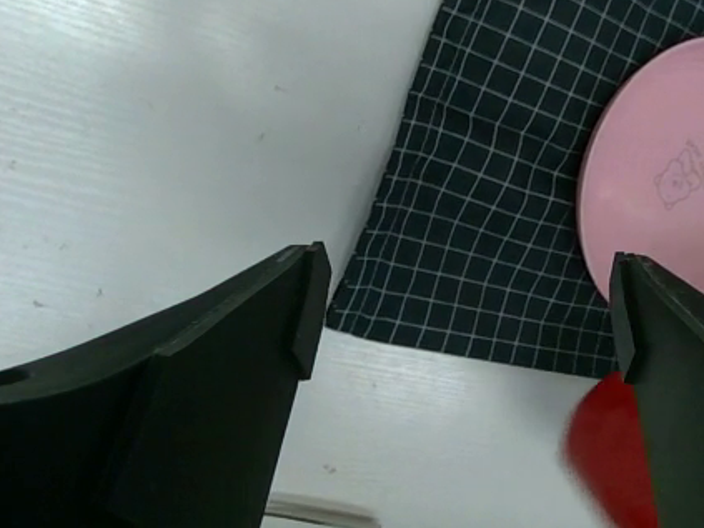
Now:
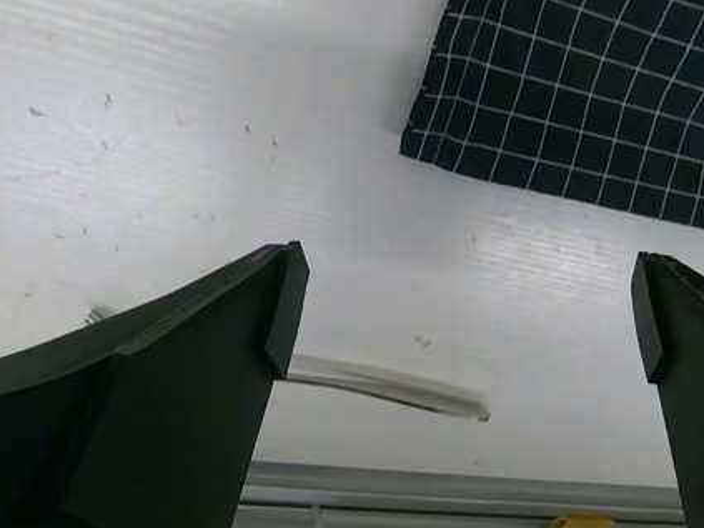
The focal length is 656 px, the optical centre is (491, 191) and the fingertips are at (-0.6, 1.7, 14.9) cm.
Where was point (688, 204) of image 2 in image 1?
[530, 352]
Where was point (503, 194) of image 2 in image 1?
[398, 351]
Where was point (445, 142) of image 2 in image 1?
[359, 318]
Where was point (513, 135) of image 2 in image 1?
[408, 310]
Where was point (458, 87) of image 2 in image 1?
[371, 279]
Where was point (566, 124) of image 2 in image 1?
[445, 300]
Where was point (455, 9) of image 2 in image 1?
[371, 227]
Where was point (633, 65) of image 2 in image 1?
[491, 258]
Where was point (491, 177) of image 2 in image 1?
[391, 340]
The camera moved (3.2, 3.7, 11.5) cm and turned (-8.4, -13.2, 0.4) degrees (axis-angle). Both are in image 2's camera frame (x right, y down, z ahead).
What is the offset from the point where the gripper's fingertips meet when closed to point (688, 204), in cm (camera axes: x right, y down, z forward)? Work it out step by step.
Match in image 1: (530, 352)
Lens distortion: small
With the camera's turn undone = (530, 352) rotated by (8.4, 13.2, -0.4) degrees = (685, 256)
Shift in y = 256 − 204 = 52 px
Pixels from centre = 256 − 191 = 65 px
Depth = (focal length × move down − pixels from centre × move ahead) / shift = (656 × 3.7 − 65 × 11.5) / 52 = (2427.2 − 747.5) / 52 = 1679.7 / 52 = 32.3 cm
Right of the camera = (x − centre x) × depth / focal length = (688 − 491) × 32.3 / 656 = 9.7 cm
Down from the camera = (y − centre y) × depth / focal length = (204 − 191) × 32.3 / 656 = 0.6 cm
Offset = (right, down, depth) − fingertips = (9.7, 0.6, 32.3) − (-0.6, 1.7, 14.9) = (10.3, -1.1, 17.4) cm
Would closing now pinch that exact spot? no
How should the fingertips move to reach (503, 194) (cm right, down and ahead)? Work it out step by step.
Match in image 1: (398, 351)
Lens distortion: small
With the camera's turn undone = (398, 351) rotated by (8.4, 13.2, -0.4) degrees = (551, 251)
Shift in y = 251 − 194 = 57 px
Pixels from centre = 251 − 191 = 60 px
Depth = (focal length × move down − pixels from centre × move ahead) / shift = (656 × 3.7 − 60 × 11.5) / 57 = (2427.2 − 690) / 57 = 1737.2 / 57 = 30.5 cm
Right of the camera = (x − centre x) × depth / focal length = (503 − 491) × 30.5 / 656 = 0.6 cm
Down from the camera = (y − centre y) × depth / focal length = (194 − 191) × 30.5 / 656 = 0.1 cm
Offset = (right, down, depth) − fingertips = (0.6, 0.1, 30.5) − (-0.6, 1.7, 14.9) = (1.2, -1.6, 15.6) cm
Would closing now pinch that exact spot? no
